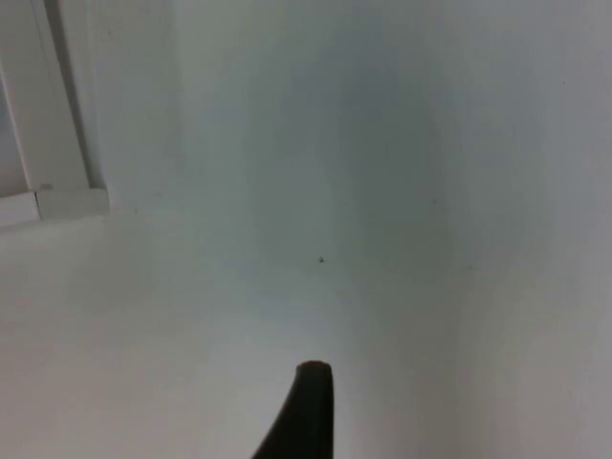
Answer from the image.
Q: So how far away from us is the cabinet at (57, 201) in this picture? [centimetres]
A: Approximately 26.3 centimetres.
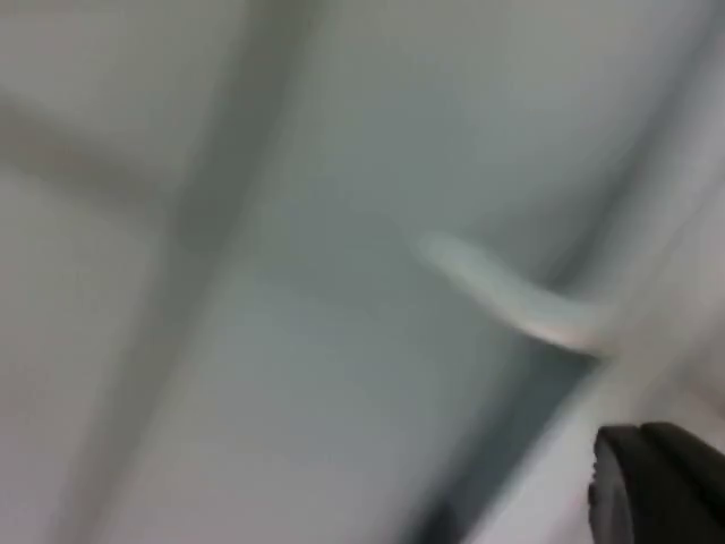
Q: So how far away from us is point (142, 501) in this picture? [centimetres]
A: Approximately 21.2 centimetres.
